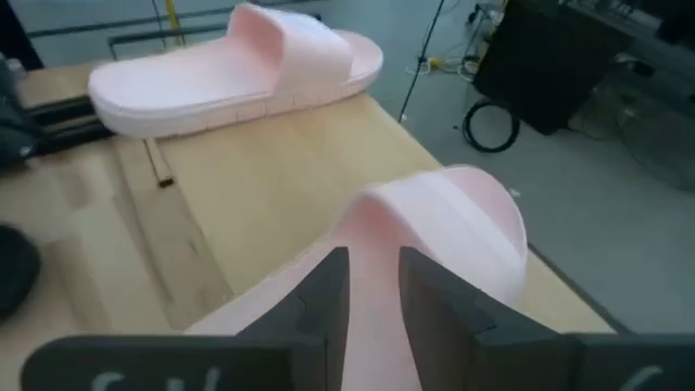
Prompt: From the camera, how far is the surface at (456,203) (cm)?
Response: 20.6 cm

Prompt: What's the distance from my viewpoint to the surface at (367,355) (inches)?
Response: 7.1 in

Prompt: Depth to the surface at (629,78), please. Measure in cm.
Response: 224.6 cm

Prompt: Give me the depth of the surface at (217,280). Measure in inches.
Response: 13.8 in

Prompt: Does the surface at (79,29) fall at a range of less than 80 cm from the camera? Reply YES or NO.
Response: NO

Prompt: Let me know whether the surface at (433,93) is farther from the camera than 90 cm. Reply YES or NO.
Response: YES

